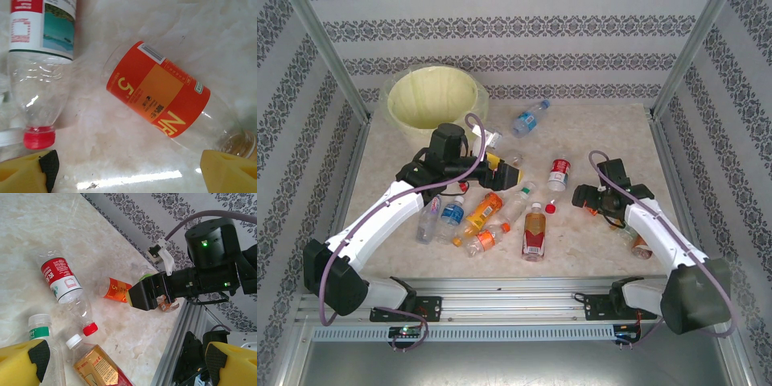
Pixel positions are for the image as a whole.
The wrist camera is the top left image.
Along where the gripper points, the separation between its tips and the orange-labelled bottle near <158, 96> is 4 cm.
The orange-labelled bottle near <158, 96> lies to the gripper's right.
